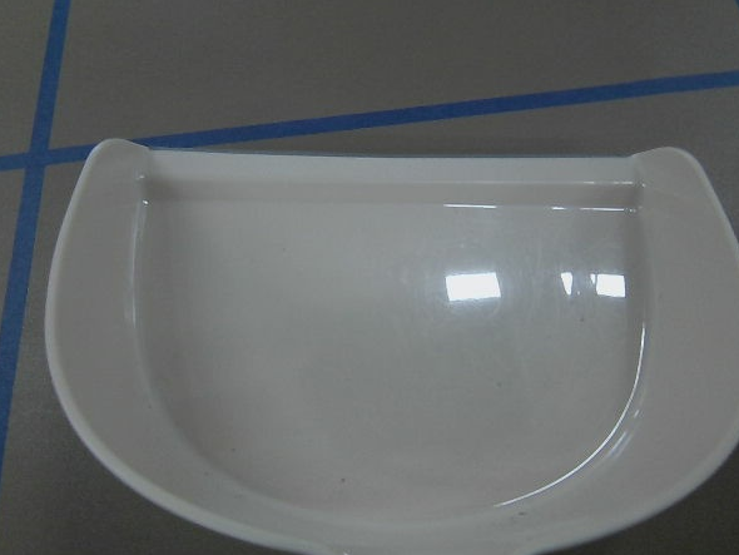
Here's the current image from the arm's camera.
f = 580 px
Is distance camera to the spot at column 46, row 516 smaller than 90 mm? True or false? False
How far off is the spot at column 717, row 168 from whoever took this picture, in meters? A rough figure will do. About 0.28 m
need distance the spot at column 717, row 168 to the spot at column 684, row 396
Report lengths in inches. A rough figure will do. About 5 in
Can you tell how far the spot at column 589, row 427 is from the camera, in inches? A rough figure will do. About 9 in
